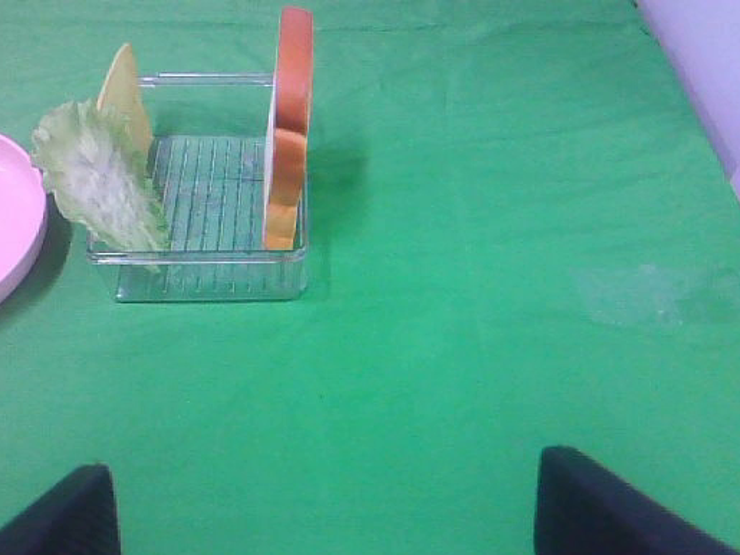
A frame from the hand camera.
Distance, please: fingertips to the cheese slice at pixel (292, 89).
The cheese slice at pixel (292, 89) lies roughly 12.6 in from the fingertips.
